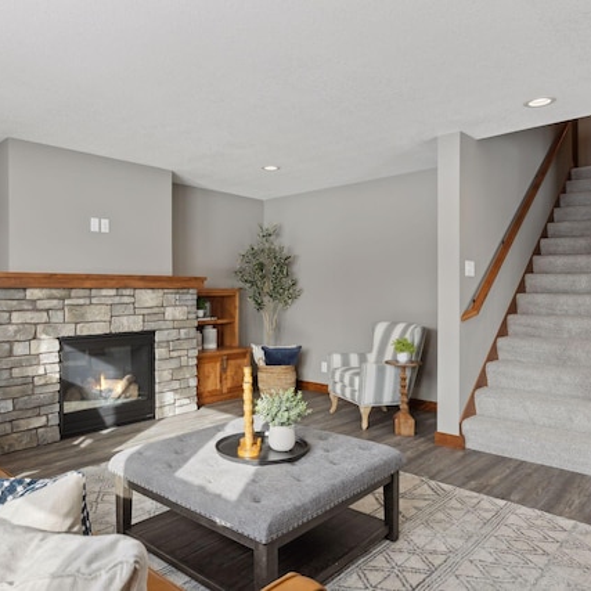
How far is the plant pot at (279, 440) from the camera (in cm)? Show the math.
Edges: (267, 438), (296, 438)
Physical size ~ 13.8 cm
Apparent size = 296 - 267 = 29 px
Focal length ~ 510 px
Distance = focal length * physical size / apparent size = 510 * 13.8 / 29 = 242.7 cm
